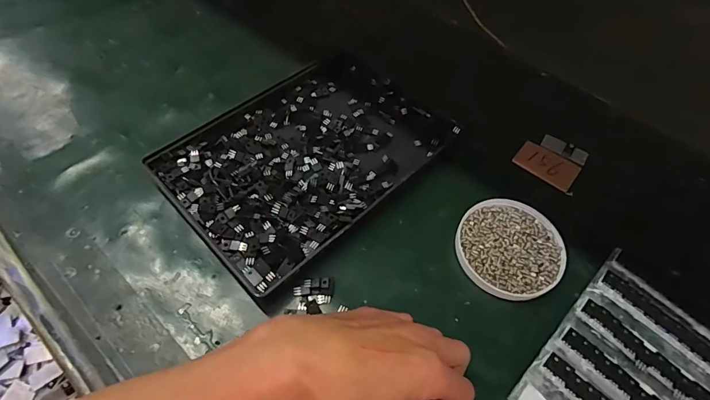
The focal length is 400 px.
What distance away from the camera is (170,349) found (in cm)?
32.2

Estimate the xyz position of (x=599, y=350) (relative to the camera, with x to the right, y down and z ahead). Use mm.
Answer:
(200, 124, 328)

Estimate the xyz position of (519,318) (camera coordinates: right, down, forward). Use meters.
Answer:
(0.143, 0.103, 0.348)

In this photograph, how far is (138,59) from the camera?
505 mm

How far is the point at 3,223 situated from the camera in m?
0.371

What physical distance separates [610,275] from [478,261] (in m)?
0.121

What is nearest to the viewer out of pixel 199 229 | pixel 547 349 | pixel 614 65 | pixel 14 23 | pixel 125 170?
pixel 547 349

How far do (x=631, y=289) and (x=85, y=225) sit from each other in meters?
0.509

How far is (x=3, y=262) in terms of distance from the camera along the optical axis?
35.6 cm

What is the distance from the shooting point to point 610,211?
594 millimetres

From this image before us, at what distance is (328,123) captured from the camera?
448 millimetres

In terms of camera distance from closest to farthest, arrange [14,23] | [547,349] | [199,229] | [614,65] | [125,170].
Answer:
[547,349], [199,229], [125,170], [14,23], [614,65]

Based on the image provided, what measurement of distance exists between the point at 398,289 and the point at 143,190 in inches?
10.65

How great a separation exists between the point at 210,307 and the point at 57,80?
1.184 feet

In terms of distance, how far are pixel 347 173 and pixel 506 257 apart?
0.173m

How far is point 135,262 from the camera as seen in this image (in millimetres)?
363

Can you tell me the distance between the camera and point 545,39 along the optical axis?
1.824m

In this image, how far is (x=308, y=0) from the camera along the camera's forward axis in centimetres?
62.0

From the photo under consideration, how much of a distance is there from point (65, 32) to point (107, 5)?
73mm

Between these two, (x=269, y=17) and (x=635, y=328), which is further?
(x=269, y=17)

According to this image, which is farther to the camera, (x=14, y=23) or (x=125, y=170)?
(x=14, y=23)

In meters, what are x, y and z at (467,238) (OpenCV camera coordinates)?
(0.108, 0.037, 0.382)

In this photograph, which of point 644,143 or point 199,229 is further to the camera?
point 644,143
